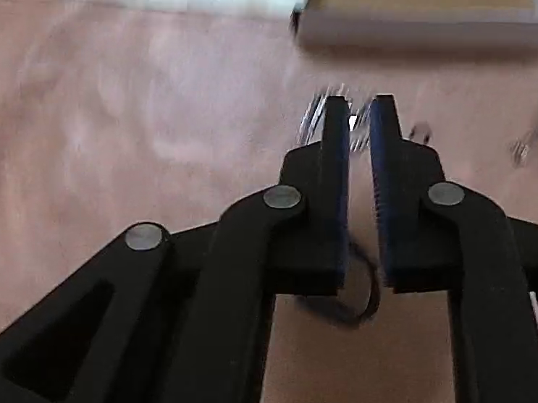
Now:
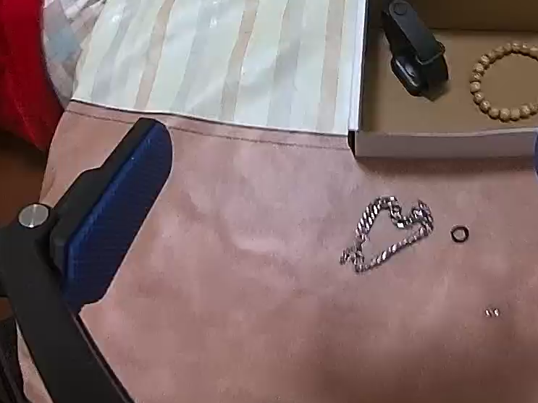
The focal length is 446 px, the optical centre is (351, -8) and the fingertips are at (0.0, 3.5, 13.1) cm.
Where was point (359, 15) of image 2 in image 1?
out of view
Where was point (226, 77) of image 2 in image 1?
out of view
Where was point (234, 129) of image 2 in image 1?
[149, 8]
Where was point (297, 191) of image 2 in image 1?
[226, 84]
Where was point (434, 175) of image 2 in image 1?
[389, 66]
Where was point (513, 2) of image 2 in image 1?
out of view
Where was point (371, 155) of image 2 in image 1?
[316, 40]
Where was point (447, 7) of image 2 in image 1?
out of view
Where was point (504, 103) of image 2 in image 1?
out of view
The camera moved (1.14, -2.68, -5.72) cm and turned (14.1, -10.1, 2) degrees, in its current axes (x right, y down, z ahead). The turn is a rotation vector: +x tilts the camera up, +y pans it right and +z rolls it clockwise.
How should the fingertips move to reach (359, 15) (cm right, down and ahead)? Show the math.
Match in image 1: out of view, so can't triangulate
Depth: about 30.9 cm
Right of the camera = (x - centre x) * depth / focal length = (359 - 351) * 30.9 / 446 = 0.6 cm
Down from the camera = (y - centre y) * depth / focal length = (15 - (-8)) * 30.9 / 446 = 1.6 cm
From the fingertips = (right, down, depth) - fingertips = (0.6, 1.6, 30.9) - (0.0, 3.5, 13.1) = (0.6, -1.9, 17.8) cm
Between the fingers? no
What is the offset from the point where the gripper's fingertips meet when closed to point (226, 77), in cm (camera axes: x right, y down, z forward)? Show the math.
Match in image 1: out of view, so can't triangulate
Depth: about 35.5 cm
Right of the camera: about -10.4 cm
Down from the camera: about 7.1 cm
From the fingertips = (right, down, depth) - fingertips = (-10.4, 7.1, 35.5) - (0.0, 3.5, 13.1) = (-10.4, 3.6, 22.4) cm
Between the fingers? no
